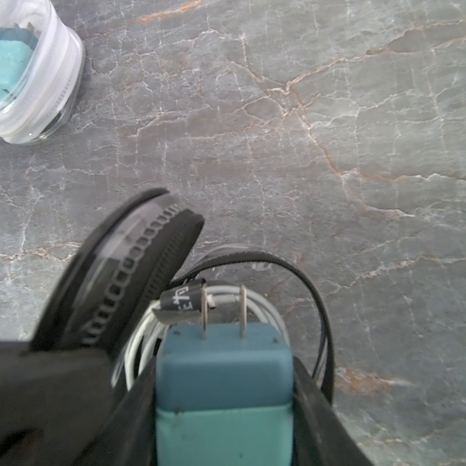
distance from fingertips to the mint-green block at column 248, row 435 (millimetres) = 24
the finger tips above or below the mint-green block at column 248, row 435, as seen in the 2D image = above
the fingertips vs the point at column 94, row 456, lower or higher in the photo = higher
